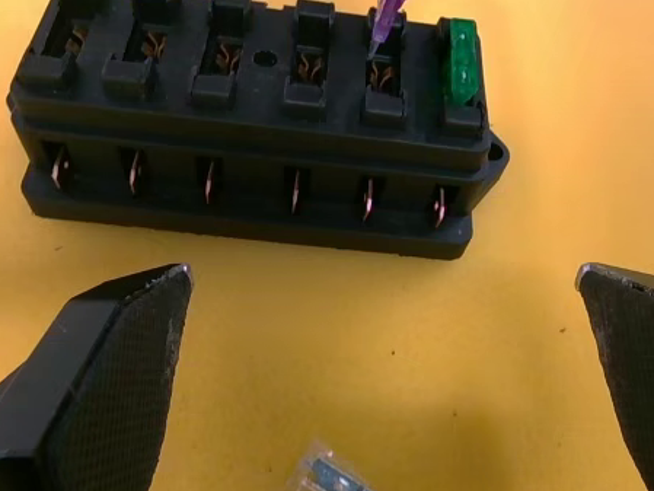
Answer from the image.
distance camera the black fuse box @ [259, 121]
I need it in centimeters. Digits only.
11.2
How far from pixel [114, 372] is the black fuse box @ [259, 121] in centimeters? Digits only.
5.9
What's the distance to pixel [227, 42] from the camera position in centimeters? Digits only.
12.3
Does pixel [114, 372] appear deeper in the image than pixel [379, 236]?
No.
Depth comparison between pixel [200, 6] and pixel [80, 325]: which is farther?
pixel [200, 6]
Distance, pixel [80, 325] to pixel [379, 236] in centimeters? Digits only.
7.1
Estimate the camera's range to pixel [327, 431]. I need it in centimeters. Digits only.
11.2
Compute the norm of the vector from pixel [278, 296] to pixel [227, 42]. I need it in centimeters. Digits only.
5.5
